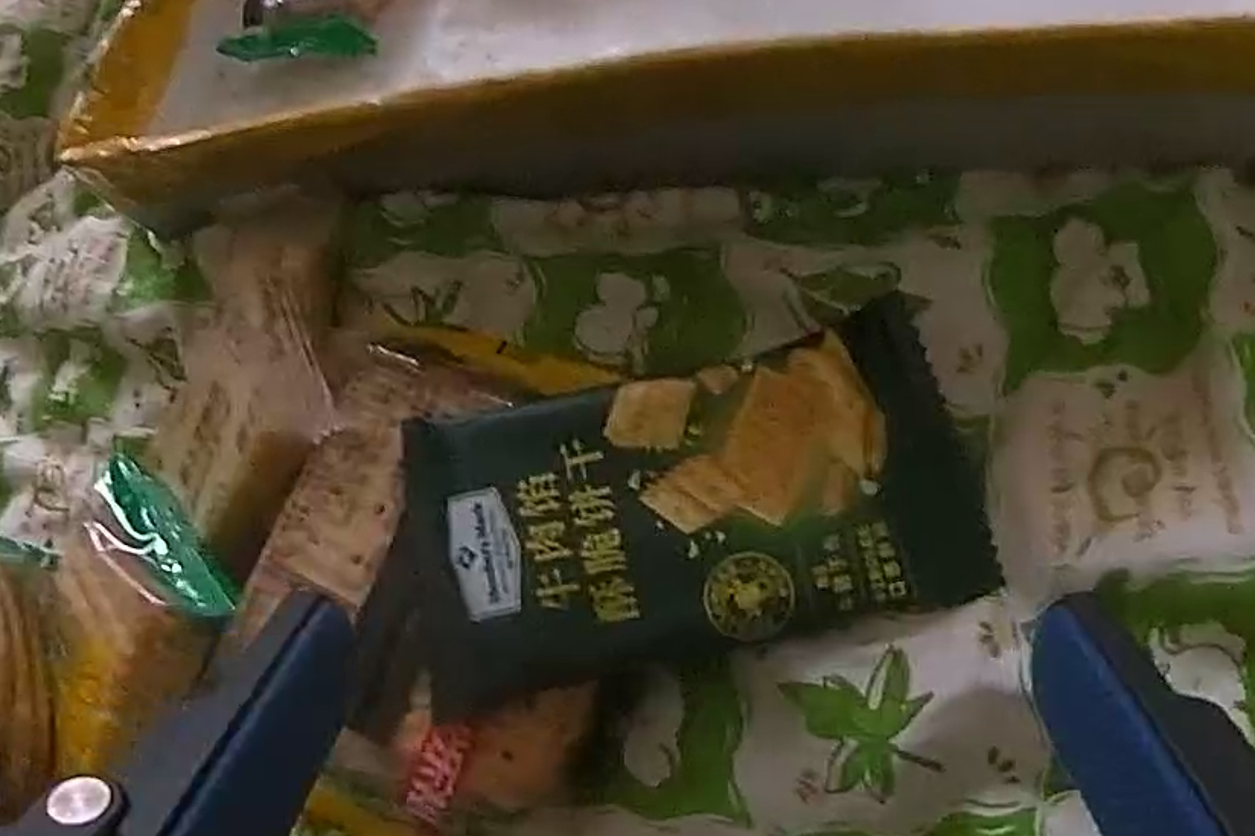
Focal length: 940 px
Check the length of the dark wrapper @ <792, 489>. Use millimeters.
93 mm

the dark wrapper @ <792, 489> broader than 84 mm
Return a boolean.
False

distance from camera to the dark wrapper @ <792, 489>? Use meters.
0.148 m

